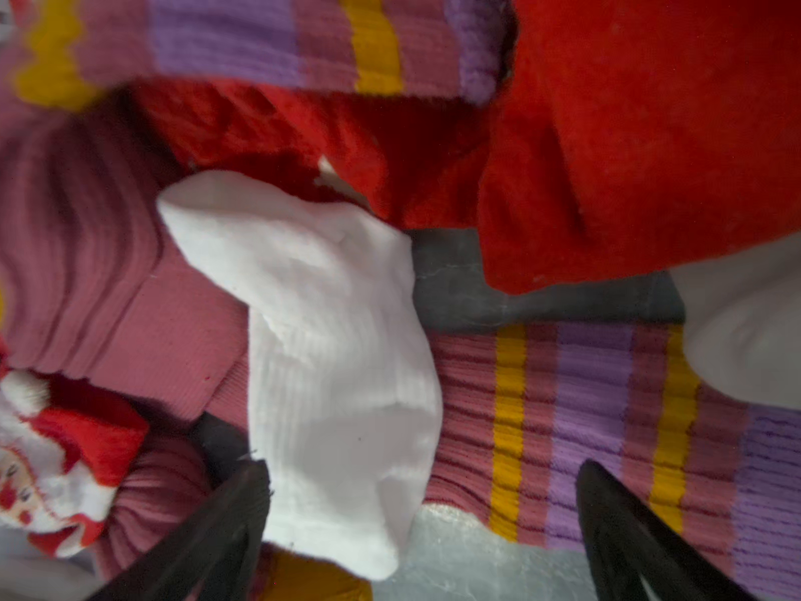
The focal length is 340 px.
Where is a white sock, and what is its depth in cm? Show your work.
Pixel: (340, 363)
Edges: (247, 391), (424, 334)
Size in the image = sqrt((424 - 247)^2 + (391 - 334)^2) = 186 px
Actual size: about 6.0 cm
Depth = focal length * actual size / size in the image = 340 * 6.0 / 186 = 11.0 cm
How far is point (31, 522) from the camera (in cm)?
13.7
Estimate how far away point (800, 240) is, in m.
0.07
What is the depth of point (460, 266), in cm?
12.5
